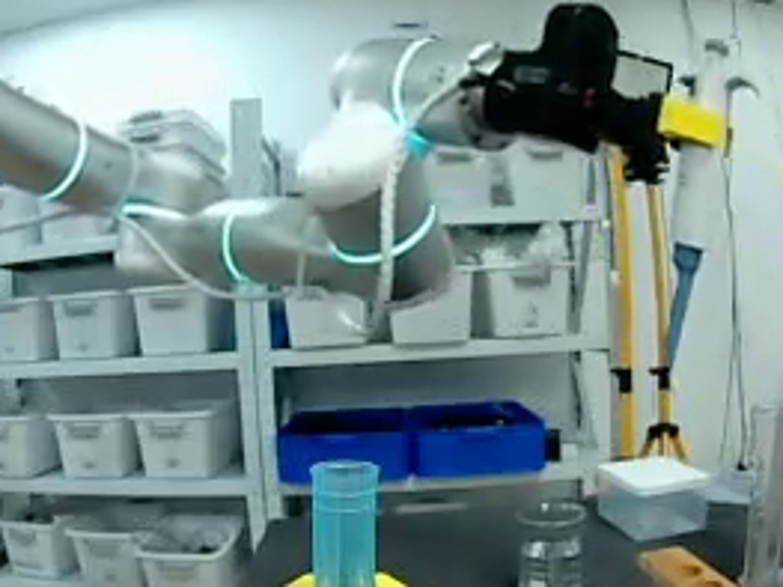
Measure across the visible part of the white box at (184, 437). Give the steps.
Actual size ≈ 25.2 cm
Edge pixels: (180, 405), (191, 479)
Size in pixels = √((191 − 180)² + (479 − 405)²) = 75 px
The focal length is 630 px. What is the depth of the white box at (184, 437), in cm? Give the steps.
Depth = focal length × actual size / size in pixels = 630 × 25.2 / 75 = 211.7 cm
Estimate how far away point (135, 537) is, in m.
1.985
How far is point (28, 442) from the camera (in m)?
2.024
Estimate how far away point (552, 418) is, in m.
2.477
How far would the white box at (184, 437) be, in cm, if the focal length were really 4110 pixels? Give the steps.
Depth = focal length × actual size / size in pixels = 4110 × 25.2 / 75 = 1381.0 cm
